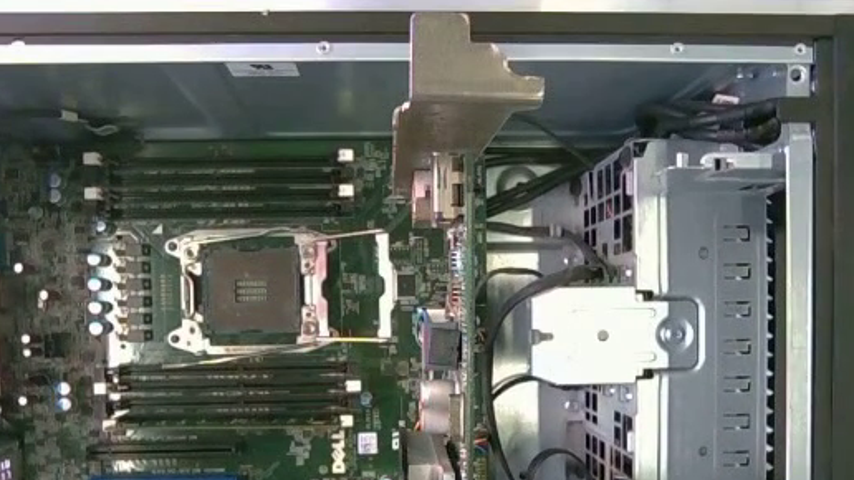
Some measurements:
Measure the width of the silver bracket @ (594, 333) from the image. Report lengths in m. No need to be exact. 0.05 m
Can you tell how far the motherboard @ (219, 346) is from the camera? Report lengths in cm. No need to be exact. 39 cm
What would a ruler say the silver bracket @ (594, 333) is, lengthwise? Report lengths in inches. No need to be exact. 3 in
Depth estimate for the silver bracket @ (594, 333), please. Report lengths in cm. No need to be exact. 32 cm
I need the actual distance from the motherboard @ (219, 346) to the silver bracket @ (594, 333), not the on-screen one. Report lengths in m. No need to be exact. 0.22 m
